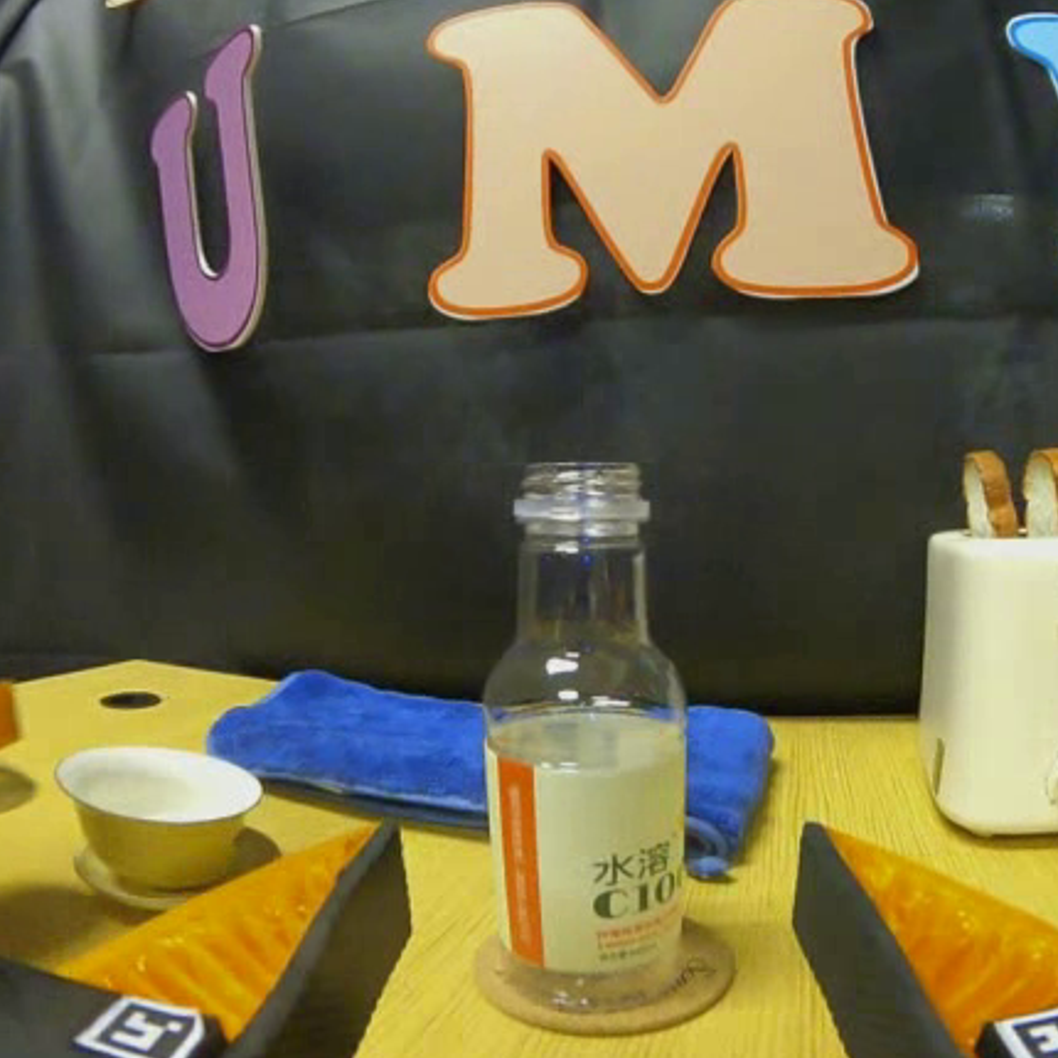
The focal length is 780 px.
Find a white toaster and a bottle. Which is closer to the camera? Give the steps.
White toaster: pixel (1051, 700), depth ≈ 32.2 cm
Bottle: pixel (581, 700), depth ≈ 22.0 cm
Depths: 22.0 < 32.2
Answer: bottle
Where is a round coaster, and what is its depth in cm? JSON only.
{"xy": [712, 965], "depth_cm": 25.1}
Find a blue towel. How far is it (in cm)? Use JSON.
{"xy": [375, 768], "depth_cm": 39.8}
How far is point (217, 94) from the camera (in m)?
0.556
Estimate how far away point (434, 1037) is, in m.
0.209
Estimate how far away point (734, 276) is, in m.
0.506
